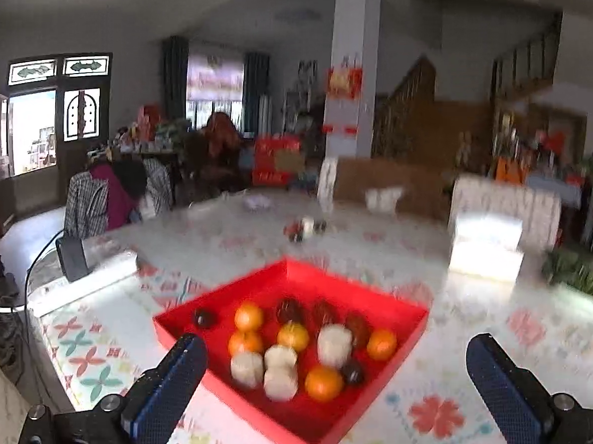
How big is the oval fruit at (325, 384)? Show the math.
Actual size ≈ 3.2 cm
Edges: (306, 375), (340, 392)
Size in pixels = √((340 − 306)² + (392 − 375)²) = 38 px
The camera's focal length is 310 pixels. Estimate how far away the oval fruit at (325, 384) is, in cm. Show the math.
Distance = focal length × actual size ÷ size in pixels = 310 × 3.2 ÷ 38 = 26.1 cm
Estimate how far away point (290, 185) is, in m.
2.812
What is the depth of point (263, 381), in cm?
26.5
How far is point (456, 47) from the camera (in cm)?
398.5
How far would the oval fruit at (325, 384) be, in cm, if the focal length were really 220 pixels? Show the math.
Distance = focal length × actual size ÷ size in pixels = 220 × 3.2 ÷ 38 = 18.5 cm
